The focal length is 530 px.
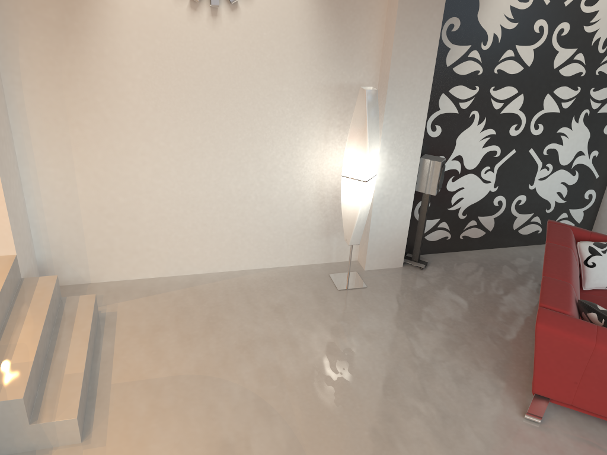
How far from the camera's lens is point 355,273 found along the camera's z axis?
198 inches

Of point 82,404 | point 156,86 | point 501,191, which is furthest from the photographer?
point 501,191

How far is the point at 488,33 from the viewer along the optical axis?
4.56 metres

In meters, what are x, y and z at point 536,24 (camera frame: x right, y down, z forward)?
(2.05, -1.79, 4.63)

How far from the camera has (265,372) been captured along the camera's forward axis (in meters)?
3.74

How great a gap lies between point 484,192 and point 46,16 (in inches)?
162

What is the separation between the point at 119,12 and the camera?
3763 mm

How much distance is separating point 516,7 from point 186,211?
3345mm

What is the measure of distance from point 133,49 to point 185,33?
16.0 inches

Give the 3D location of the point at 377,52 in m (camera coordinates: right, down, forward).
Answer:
(0.62, -1.46, 4.38)

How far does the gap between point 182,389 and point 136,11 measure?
2688 mm

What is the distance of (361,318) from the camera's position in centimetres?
439

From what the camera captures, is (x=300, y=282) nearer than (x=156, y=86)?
No

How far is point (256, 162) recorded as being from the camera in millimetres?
4534

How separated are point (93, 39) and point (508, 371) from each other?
12.7 feet

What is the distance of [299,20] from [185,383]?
2.84m

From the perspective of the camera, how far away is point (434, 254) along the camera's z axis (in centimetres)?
547

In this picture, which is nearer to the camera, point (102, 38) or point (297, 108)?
point (102, 38)

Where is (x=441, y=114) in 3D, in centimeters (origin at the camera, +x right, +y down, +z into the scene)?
(126, -103, 479)

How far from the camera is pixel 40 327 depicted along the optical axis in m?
3.42

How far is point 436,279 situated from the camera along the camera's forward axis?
5.01 m

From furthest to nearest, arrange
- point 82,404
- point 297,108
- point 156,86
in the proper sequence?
1. point 297,108
2. point 156,86
3. point 82,404

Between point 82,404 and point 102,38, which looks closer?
point 82,404
